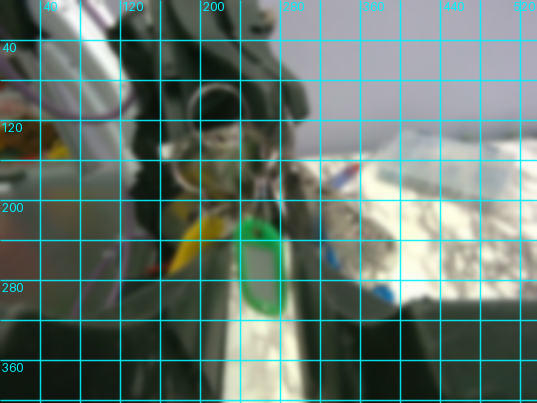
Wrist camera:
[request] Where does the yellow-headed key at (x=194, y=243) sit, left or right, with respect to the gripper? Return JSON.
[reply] {"answer": "left"}
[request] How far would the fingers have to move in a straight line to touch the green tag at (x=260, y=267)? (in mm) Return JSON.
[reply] {"answer_mm": 17}
